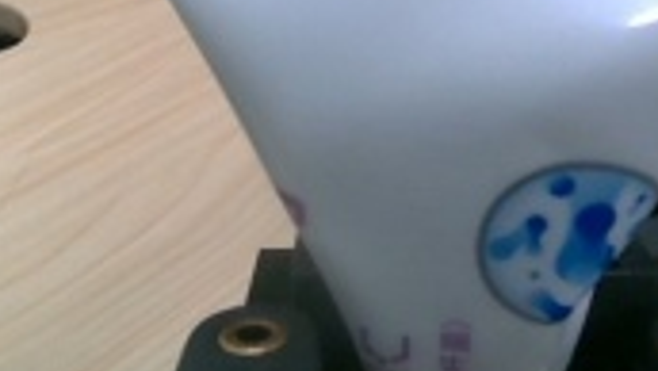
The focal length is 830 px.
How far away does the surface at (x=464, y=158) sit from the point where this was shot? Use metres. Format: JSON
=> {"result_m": 0.060}
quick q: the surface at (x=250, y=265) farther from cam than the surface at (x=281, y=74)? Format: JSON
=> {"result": true}
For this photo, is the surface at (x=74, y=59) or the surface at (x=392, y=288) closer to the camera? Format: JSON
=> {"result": "surface at (x=392, y=288)"}
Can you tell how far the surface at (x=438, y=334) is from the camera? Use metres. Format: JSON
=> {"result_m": 0.070}
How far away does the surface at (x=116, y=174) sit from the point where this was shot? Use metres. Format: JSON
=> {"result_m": 0.376}
